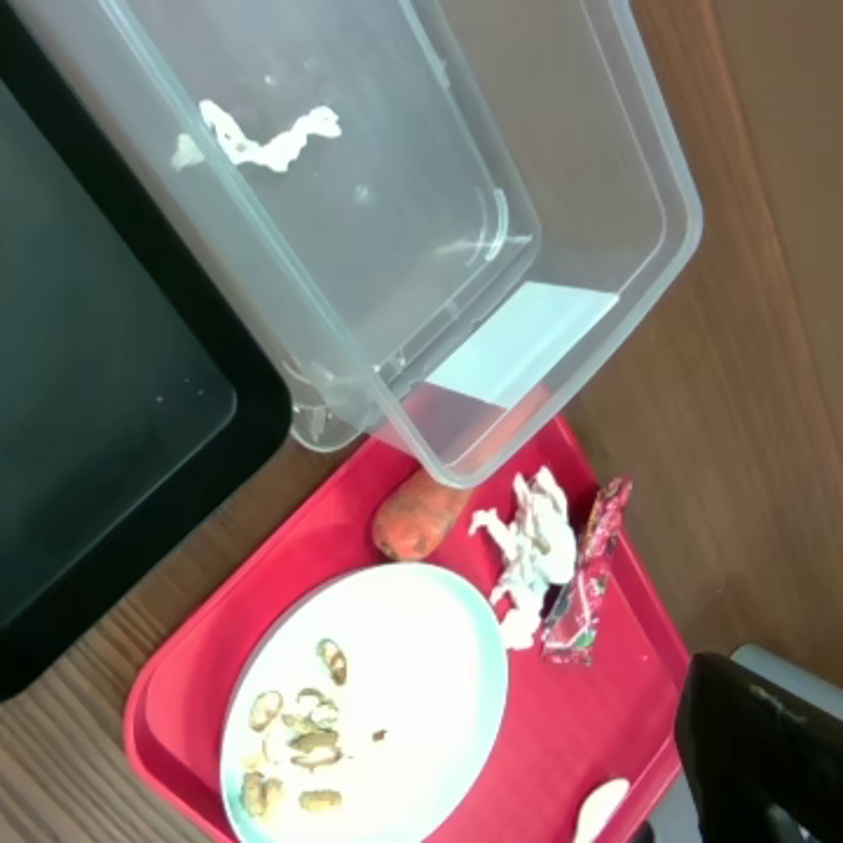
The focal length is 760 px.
Question: Quick check: fingertips to the red-and-white snack wrapper, along the approach axis, how far?
1: 31.3 centimetres 2: 16.1 centimetres
Answer: 1

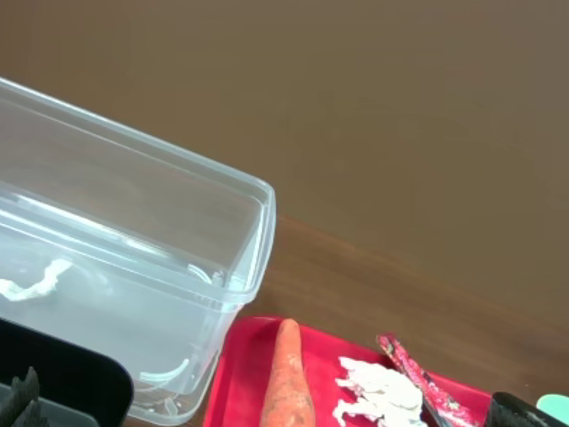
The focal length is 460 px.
Question: Quick check: fingertips to the white tissue at (x=37, y=289), along the approach axis, how far?
1: 5.2 centimetres 2: 10.4 centimetres 3: 21.1 centimetres
Answer: 3

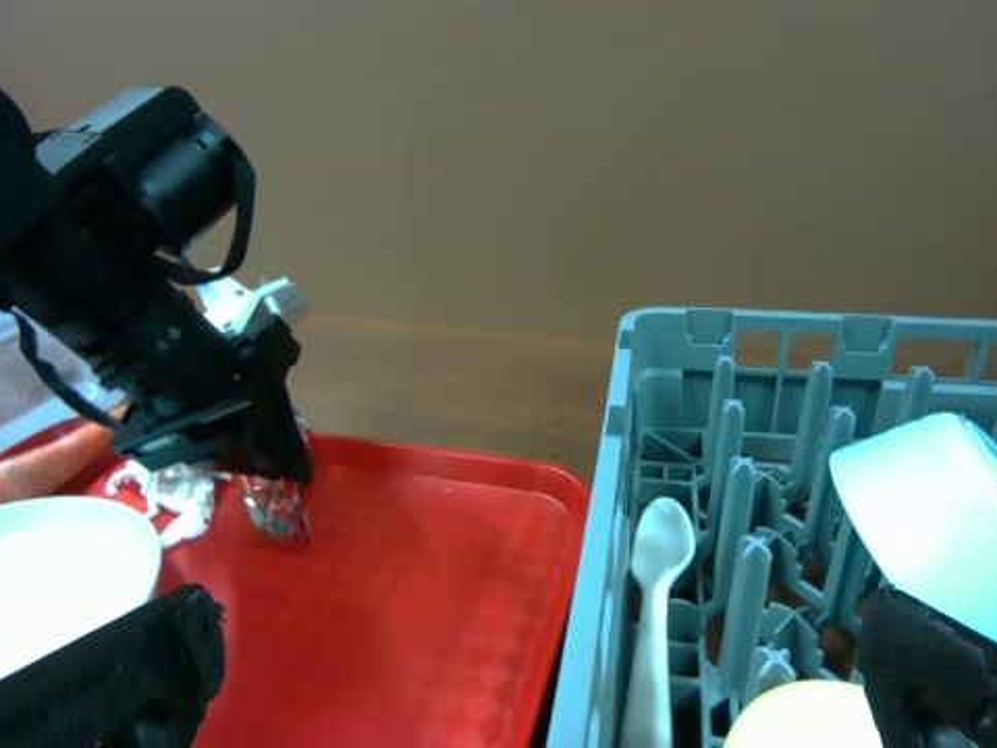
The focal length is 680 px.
Question: Quick check: fingertips to the white spoon, along the approach axis, how far?
1: 40.6 centimetres 2: 9.4 centimetres 3: 19.6 centimetres
Answer: 3

